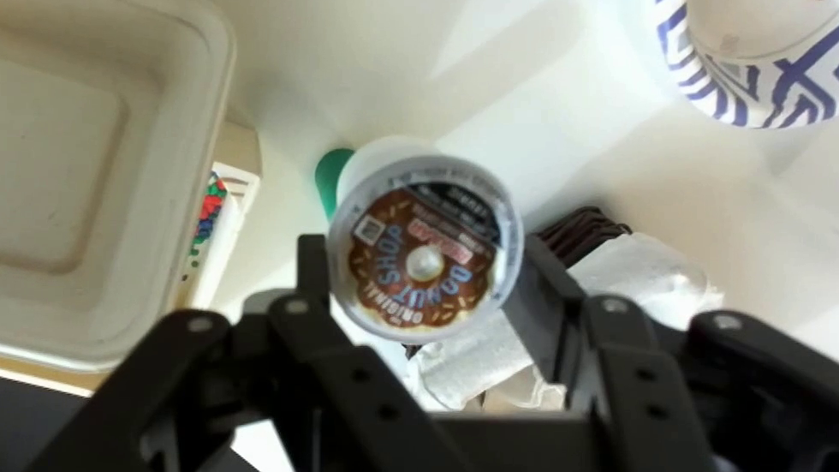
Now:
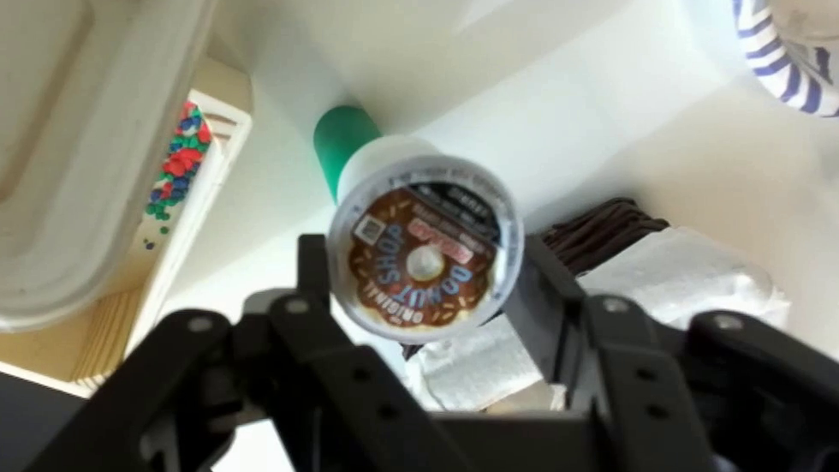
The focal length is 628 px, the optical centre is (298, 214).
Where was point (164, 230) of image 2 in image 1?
[195, 265]
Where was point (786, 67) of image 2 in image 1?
[713, 91]
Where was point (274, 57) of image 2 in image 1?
[276, 114]
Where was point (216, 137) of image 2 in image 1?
[232, 196]
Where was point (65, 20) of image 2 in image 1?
[107, 116]
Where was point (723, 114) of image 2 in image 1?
[673, 128]
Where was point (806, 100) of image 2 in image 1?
[735, 117]
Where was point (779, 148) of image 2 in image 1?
[727, 152]
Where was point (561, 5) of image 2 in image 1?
[518, 50]
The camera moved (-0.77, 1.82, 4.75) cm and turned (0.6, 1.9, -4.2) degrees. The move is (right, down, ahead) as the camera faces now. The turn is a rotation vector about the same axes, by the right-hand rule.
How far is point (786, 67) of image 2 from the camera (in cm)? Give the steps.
In image 1: (713, 91)
Lens distortion: small
Without the rotation = (713, 91) rotated by (-0.6, -1.9, 4.2) degrees = (690, 130)
Disparity in x = 690 - 786 = -96 px
Pixels from centre = 690 - 298 = 392 px
Depth = (focal length * move right - pixels from centre * move ahead) / disparity = (628 * (-0.77) - 392 * 4.75) / (-96) = (-483.56 - 1862) / (-96) = -2345.56 / (-96) = 24.4 cm
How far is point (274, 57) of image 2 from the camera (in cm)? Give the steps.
In image 1: (276, 114)
Lens distortion: small
Without the rotation = (276, 114) rotated by (-0.6, -1.9, 4.2) degrees = (262, 118)
Disparity in y = 118 - 57 = 61 px
Pixels from centre = 118 - 214 = -96 px
Depth = (focal length * move down - pixels from centre * move ahead) / disparity = (628 * 1.82 - (-96) * 4.75) / 61 = (1142.96 - (-456)) / 61 = 1598.96 / 61 = 26.2 cm
